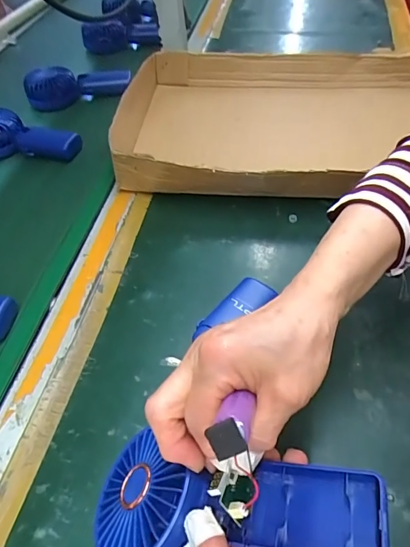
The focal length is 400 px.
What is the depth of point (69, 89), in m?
0.688
